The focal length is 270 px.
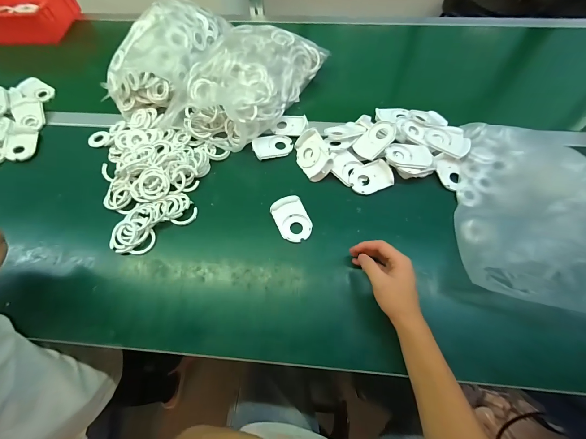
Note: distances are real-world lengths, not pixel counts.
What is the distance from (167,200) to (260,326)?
295 millimetres

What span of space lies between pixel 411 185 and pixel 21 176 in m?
0.808

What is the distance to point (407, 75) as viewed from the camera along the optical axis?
2.092 m

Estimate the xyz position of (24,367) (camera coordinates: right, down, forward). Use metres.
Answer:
(-0.381, 0.210, 0.380)

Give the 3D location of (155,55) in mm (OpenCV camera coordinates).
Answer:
(-287, -343, 560)

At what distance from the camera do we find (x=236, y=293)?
1.420ft

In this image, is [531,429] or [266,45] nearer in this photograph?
[266,45]

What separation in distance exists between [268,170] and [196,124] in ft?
0.646

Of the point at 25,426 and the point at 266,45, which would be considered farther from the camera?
the point at 266,45

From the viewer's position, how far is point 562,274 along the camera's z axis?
16.72 inches

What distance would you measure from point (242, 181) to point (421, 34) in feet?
6.950

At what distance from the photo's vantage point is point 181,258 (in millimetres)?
466

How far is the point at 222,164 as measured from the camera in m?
0.559

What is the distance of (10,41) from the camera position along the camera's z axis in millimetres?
830

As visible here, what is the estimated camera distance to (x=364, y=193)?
511 mm

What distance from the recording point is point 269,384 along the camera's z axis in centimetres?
51.9

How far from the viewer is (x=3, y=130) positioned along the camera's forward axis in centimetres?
61.4

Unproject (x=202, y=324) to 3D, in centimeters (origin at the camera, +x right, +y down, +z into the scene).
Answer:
(-13.9, 16.3, 41.2)

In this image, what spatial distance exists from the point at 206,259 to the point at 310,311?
196 millimetres

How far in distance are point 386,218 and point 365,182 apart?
81 mm

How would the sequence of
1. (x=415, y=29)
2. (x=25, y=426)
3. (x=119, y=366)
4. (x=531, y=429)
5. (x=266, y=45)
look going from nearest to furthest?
1. (x=25, y=426)
2. (x=119, y=366)
3. (x=266, y=45)
4. (x=531, y=429)
5. (x=415, y=29)

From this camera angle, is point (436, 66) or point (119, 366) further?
point (436, 66)

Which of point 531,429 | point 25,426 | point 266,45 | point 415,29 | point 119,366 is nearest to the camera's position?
point 25,426
